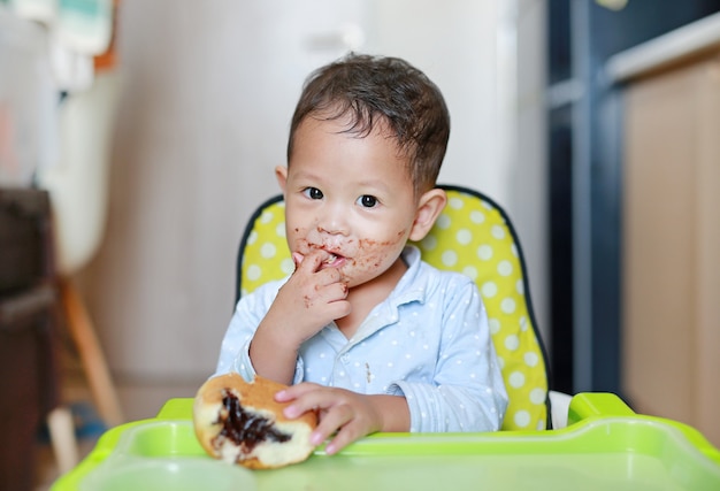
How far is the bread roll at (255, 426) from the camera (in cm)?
67.6
